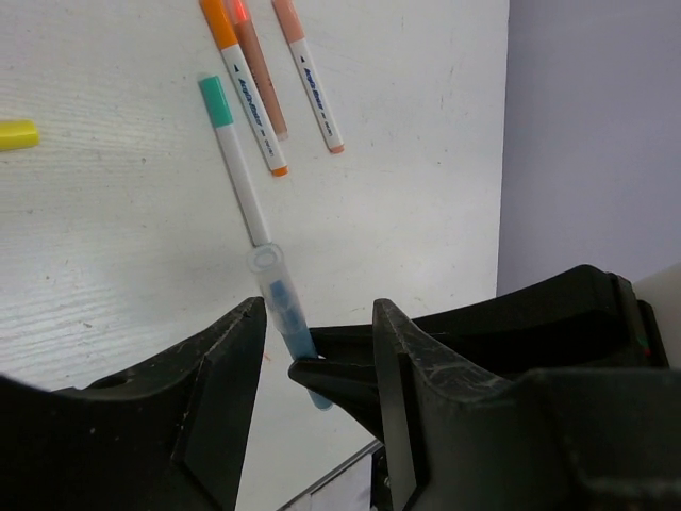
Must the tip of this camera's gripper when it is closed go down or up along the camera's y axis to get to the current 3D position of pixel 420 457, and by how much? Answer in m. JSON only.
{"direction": "down", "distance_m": 0.017}

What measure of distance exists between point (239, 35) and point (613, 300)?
264 mm

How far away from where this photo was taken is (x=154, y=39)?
0.790 feet

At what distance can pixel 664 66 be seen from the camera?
528mm

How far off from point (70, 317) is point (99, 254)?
37 millimetres

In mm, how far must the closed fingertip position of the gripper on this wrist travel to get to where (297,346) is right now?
30

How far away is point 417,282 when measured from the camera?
19.11 inches

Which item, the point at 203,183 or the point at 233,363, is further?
the point at 203,183

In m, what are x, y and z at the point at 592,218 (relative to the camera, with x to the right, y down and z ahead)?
(0.381, -0.060, 0.608)

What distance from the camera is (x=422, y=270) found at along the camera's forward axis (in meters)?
0.491

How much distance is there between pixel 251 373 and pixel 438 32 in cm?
46.0

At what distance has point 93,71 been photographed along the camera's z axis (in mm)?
220

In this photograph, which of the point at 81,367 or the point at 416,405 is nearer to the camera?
the point at 416,405

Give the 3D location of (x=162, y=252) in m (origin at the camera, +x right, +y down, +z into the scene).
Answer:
(-0.106, -0.004, 0.260)

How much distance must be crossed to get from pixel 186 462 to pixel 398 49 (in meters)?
0.424

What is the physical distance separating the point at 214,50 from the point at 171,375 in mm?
251

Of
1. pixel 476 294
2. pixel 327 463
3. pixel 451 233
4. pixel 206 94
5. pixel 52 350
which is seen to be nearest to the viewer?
pixel 52 350

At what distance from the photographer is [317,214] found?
0.355m

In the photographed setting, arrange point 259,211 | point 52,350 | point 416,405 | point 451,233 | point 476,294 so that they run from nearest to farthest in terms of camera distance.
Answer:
point 416,405
point 52,350
point 259,211
point 451,233
point 476,294

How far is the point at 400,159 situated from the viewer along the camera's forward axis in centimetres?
43.4

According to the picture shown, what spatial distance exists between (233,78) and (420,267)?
299 millimetres

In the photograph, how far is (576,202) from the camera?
61.8cm

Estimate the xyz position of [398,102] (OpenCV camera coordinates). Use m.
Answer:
(0.066, -0.158, 0.420)

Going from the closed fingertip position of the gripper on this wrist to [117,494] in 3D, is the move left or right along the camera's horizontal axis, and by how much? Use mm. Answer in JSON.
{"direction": "left", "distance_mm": 25}

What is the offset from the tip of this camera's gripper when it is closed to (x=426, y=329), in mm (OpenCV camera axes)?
(43, 12, 21)

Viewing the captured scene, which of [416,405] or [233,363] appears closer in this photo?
[416,405]

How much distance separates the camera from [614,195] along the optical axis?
585 millimetres
